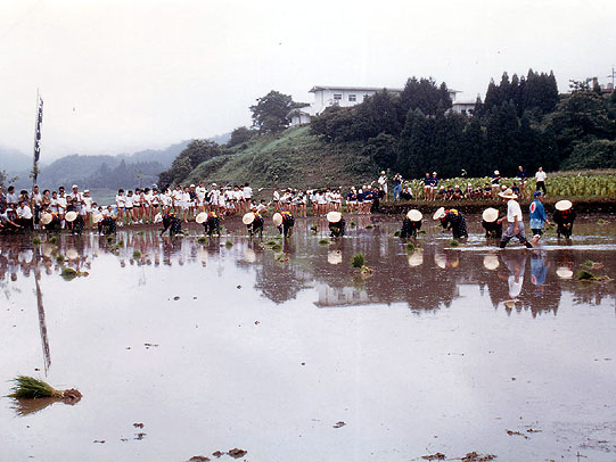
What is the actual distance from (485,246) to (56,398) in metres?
13.9

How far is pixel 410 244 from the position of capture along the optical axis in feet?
60.7

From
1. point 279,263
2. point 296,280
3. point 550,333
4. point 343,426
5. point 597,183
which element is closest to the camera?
point 343,426

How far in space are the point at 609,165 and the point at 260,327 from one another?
5853 cm

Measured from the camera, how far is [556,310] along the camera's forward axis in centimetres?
1003

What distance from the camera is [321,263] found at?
1606 cm

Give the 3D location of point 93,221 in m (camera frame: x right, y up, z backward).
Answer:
(-8.12, 0.37, -27.75)

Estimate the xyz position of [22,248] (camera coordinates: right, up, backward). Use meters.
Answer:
(-8.36, -0.52, -21.41)

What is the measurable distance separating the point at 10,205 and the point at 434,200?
1946 cm

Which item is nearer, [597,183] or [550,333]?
[550,333]

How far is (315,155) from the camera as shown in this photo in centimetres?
7987

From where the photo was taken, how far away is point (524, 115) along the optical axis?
211 ft

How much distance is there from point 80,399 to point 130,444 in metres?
1.32

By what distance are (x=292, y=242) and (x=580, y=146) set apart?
4994cm

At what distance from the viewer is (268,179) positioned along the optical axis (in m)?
76.6

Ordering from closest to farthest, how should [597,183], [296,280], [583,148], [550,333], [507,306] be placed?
[550,333], [507,306], [296,280], [597,183], [583,148]

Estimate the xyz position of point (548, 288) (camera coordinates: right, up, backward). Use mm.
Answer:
(3870, -926, -11737)

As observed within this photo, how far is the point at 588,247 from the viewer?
17744mm

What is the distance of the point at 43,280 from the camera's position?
14427 mm

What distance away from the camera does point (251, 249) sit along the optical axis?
64.9 feet

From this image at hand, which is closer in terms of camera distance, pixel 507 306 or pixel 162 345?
pixel 162 345

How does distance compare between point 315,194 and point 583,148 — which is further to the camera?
point 583,148

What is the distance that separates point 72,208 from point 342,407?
23725 mm
